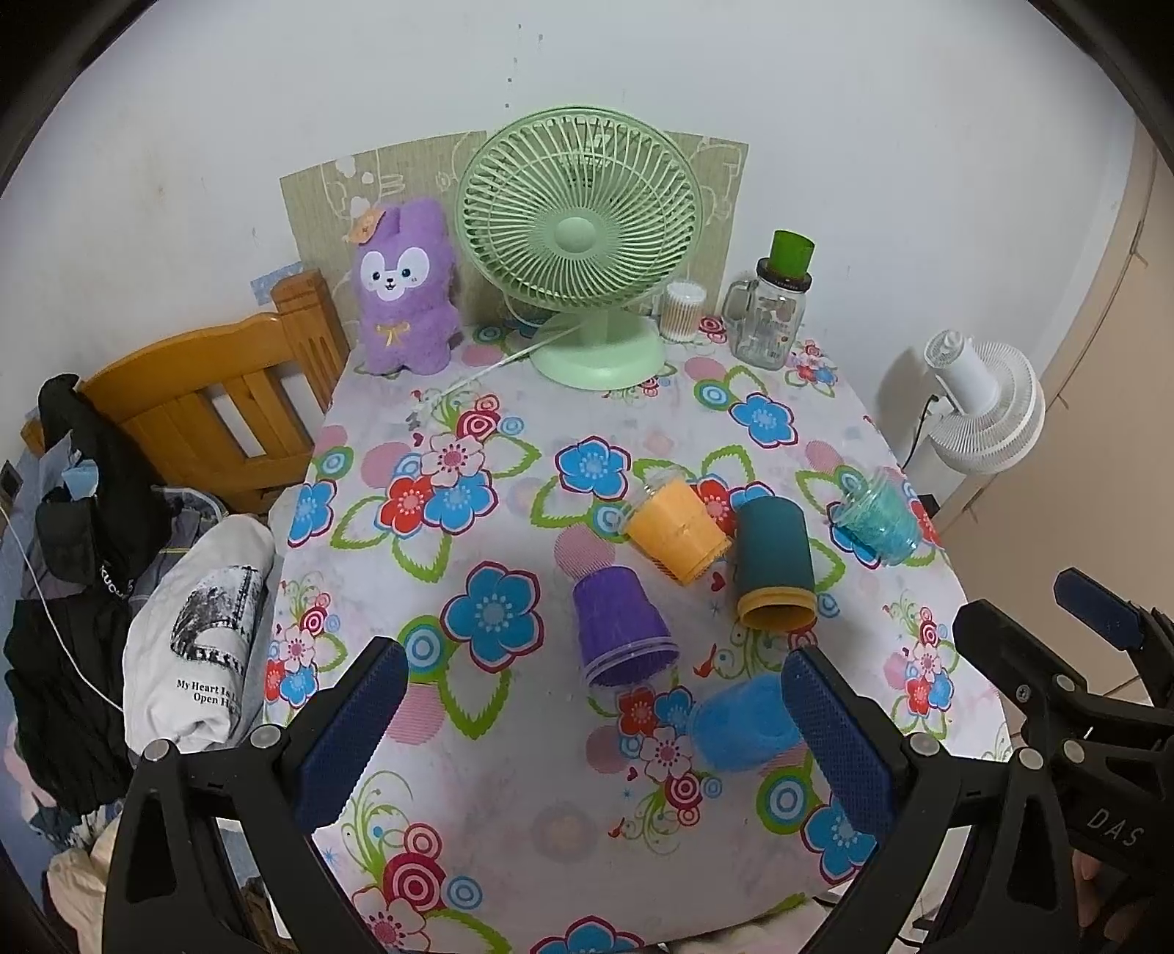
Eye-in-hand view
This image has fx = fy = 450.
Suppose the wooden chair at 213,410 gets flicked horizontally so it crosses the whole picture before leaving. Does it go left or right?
right

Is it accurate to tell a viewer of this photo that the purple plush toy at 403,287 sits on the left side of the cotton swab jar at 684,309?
yes

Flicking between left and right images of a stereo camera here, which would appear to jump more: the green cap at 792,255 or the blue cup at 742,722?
the blue cup

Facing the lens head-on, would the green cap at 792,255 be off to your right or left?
left

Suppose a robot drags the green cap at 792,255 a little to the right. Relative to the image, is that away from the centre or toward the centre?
away from the centre

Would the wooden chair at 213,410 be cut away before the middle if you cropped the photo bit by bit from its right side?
no

